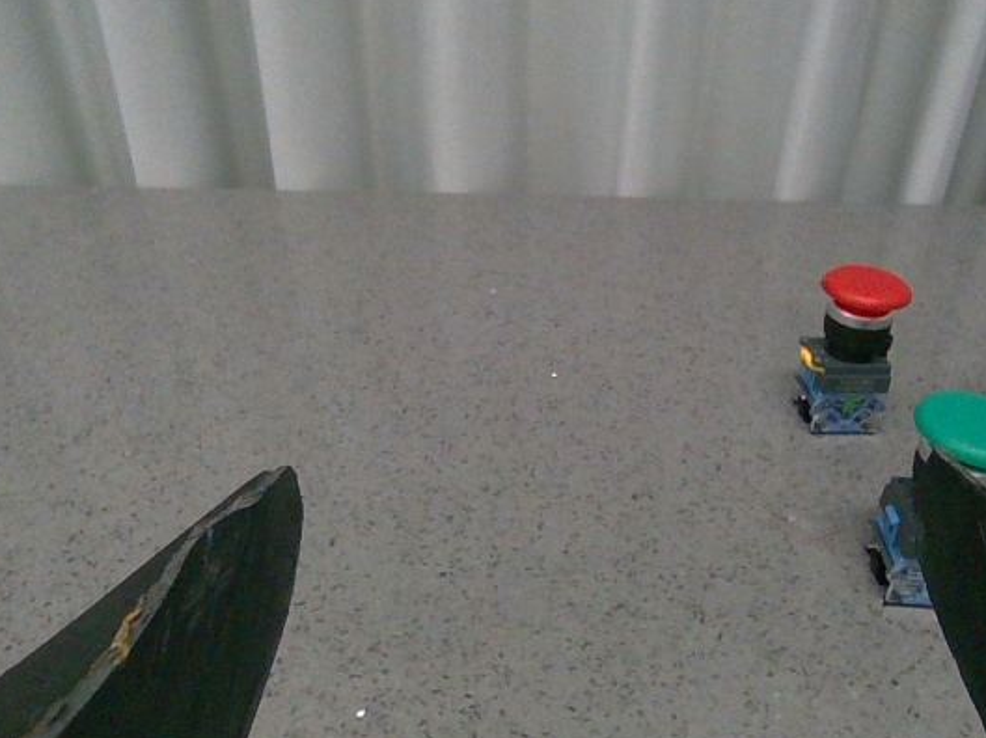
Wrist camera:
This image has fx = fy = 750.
Operator: Seen through the front of a slide of this image, which side holds the red-capped button at (869, 293), left or right?
Robot: right
Operator: To push the red-capped button at (869, 293) off the farther of the photo's left and right edges, which side of it do I poke, left or right?
Robot: right
